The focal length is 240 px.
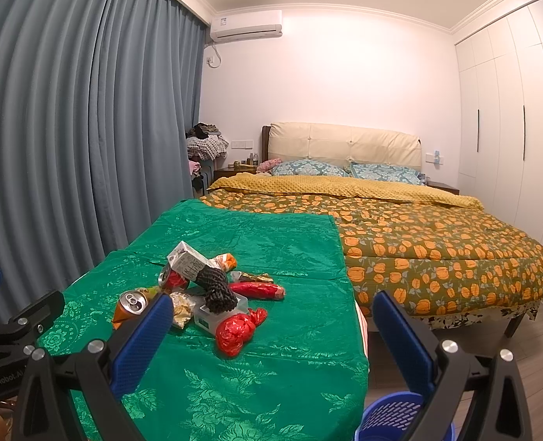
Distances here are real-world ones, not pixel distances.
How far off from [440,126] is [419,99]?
1.315ft

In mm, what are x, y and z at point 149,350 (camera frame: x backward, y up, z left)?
(-83, -56, 53)

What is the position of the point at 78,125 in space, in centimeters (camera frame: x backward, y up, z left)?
(-102.3, 59.6, 117.8)

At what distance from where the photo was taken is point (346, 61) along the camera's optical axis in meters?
2.136

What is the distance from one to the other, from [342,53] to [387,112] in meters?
0.829

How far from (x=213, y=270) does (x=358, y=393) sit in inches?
12.90

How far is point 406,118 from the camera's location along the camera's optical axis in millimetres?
2187

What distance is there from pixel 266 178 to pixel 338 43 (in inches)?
79.64

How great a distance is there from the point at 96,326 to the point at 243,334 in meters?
0.291

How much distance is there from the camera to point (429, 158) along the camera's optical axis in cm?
227.1

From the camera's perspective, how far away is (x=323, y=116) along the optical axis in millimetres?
2396

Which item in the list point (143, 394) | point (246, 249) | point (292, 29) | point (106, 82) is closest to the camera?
point (143, 394)

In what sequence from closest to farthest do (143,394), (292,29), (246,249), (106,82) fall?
(143,394) < (246,249) < (106,82) < (292,29)

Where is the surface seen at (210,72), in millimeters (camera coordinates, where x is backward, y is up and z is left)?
(-2478, 1831, 748)

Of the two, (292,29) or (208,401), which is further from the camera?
(292,29)

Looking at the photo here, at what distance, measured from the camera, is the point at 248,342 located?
0.345 meters

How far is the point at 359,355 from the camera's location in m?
0.301

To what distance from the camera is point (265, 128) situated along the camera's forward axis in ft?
8.251

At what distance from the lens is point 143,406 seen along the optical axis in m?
0.205

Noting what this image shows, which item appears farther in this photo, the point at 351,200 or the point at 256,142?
the point at 256,142

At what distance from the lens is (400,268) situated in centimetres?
63.4

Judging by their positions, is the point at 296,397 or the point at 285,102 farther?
the point at 285,102

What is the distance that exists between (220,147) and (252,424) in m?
2.646
